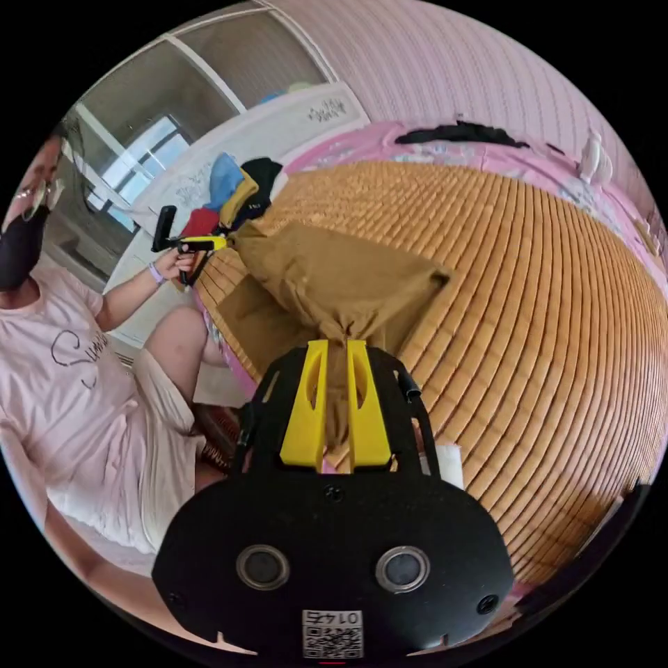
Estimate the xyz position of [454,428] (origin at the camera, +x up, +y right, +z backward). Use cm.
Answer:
(-10.6, 14.5, -19.9)

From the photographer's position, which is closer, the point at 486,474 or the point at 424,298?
the point at 486,474

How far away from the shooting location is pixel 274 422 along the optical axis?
0.069m

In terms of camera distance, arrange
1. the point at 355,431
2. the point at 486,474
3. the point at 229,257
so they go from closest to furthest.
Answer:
the point at 355,431 → the point at 486,474 → the point at 229,257

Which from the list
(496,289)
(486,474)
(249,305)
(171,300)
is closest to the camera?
(486,474)

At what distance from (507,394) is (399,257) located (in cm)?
28.9

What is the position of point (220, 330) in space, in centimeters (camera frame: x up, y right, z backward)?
(3.0, -30.9, -47.5)

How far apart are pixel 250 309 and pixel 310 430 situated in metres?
0.440

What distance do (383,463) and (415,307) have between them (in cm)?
26.9

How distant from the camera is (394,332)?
282 millimetres

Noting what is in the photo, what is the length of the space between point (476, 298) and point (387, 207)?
339mm

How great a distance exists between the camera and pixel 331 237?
0.440 metres

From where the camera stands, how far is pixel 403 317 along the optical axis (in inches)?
11.27

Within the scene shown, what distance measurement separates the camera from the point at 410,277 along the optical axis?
306 mm

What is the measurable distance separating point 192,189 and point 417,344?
1.422m

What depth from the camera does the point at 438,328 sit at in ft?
0.847

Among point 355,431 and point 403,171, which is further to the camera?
point 403,171

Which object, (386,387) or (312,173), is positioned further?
(312,173)

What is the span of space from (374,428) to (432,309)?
257mm

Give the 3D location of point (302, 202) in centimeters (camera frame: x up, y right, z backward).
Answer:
(52.6, -12.3, -62.8)

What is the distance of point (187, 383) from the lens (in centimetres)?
47.3

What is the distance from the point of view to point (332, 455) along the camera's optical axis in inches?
9.63

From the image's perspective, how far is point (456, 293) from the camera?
10.48 inches
